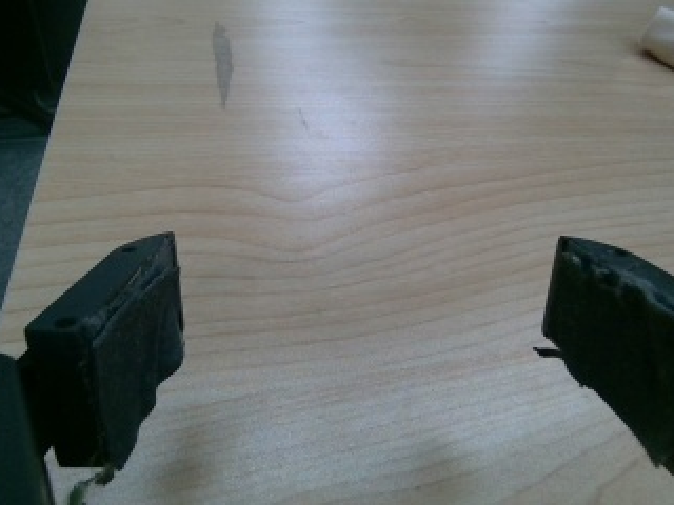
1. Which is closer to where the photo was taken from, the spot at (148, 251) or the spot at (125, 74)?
The spot at (148, 251)
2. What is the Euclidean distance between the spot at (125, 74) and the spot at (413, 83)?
Roughly 145 mm
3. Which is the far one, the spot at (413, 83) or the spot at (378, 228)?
The spot at (413, 83)
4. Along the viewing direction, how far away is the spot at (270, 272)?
Roughly 147 mm
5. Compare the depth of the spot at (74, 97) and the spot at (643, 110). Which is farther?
The spot at (643, 110)
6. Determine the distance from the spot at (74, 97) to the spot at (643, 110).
Roughly 289 mm
